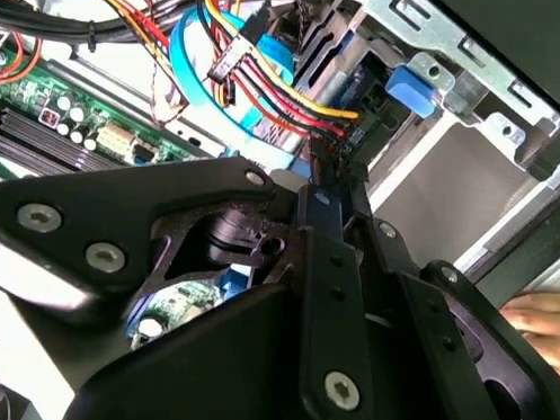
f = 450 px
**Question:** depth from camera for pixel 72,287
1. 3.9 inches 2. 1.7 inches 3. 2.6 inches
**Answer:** 3

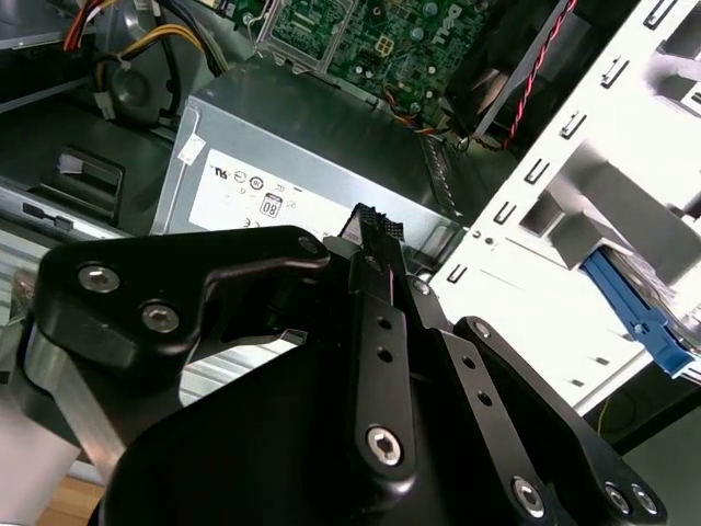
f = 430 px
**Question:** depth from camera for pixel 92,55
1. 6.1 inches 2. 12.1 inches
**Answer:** 2

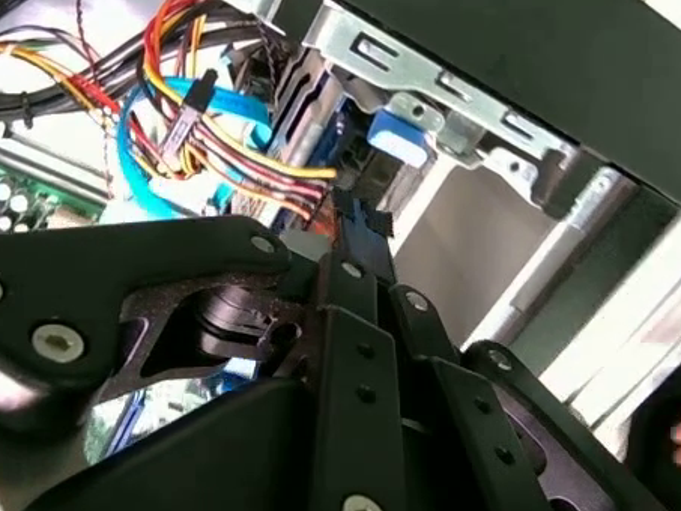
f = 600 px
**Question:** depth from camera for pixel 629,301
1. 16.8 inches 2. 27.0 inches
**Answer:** 1

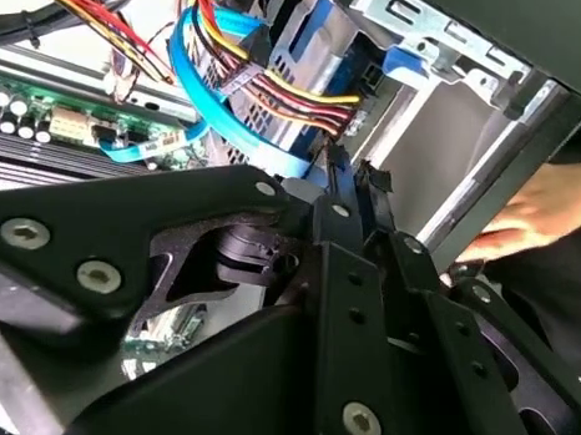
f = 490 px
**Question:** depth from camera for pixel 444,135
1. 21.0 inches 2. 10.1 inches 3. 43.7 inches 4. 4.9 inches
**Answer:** 2

